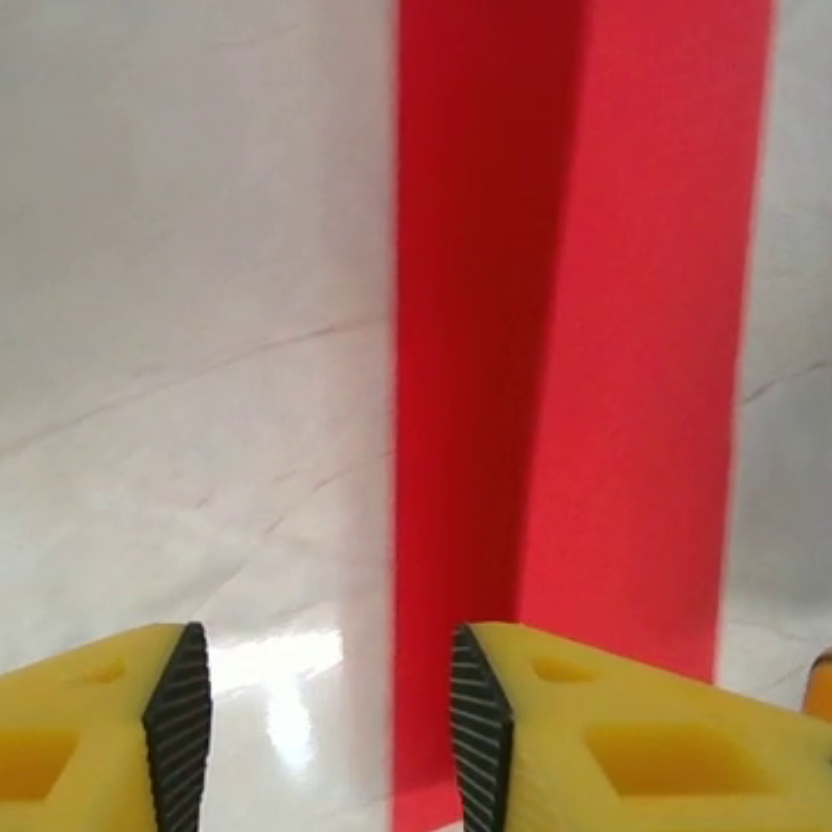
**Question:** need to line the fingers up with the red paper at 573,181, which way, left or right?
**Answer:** Right

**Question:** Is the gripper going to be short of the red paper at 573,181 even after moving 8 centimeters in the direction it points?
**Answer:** Yes

